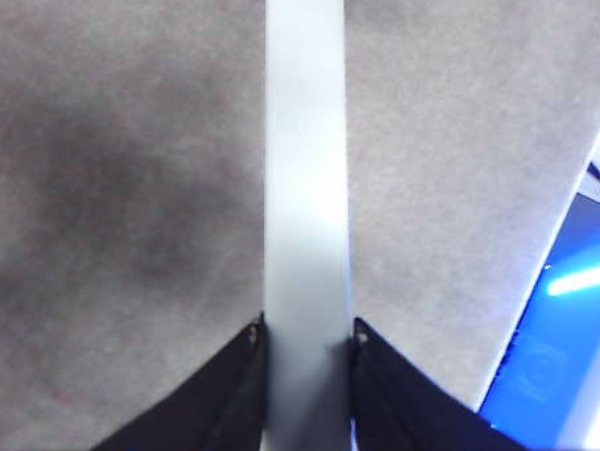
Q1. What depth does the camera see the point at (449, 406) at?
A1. 9.1 centimeters

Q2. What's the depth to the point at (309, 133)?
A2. 12.1 centimeters

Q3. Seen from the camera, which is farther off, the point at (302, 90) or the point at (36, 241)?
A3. the point at (36, 241)

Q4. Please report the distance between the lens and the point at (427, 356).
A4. 23.5 centimeters

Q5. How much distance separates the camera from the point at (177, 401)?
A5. 9.4 centimeters

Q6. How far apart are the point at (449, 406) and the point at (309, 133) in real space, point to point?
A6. 5.9 centimeters

